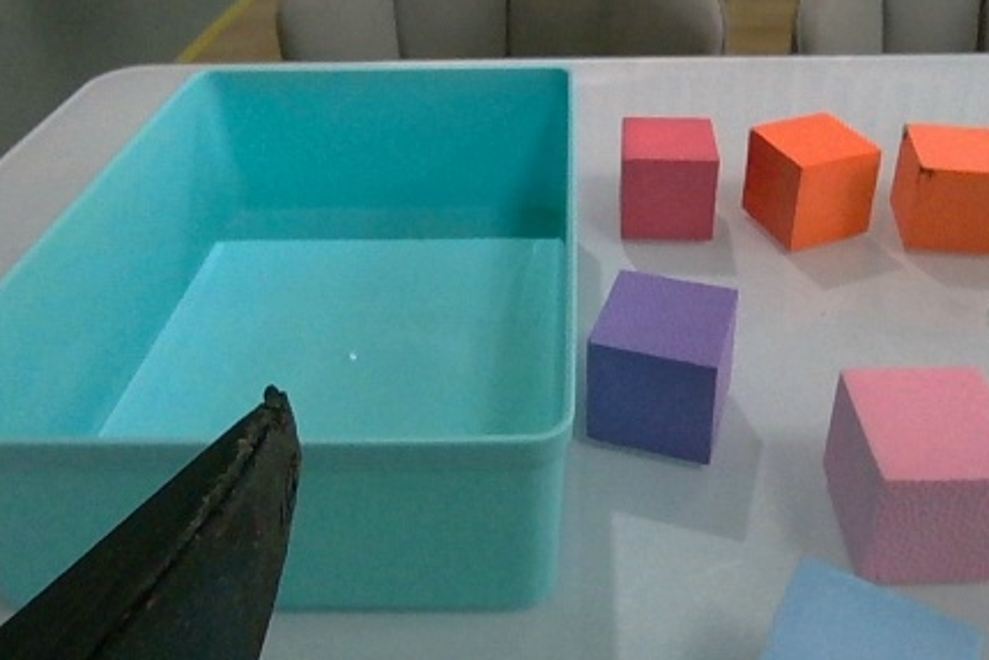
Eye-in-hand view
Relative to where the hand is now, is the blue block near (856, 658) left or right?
right
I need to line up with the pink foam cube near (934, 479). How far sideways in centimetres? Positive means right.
12.7
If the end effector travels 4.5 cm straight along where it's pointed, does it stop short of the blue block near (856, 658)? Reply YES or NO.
YES
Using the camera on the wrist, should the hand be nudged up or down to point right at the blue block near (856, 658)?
down
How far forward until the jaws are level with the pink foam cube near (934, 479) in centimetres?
16.0
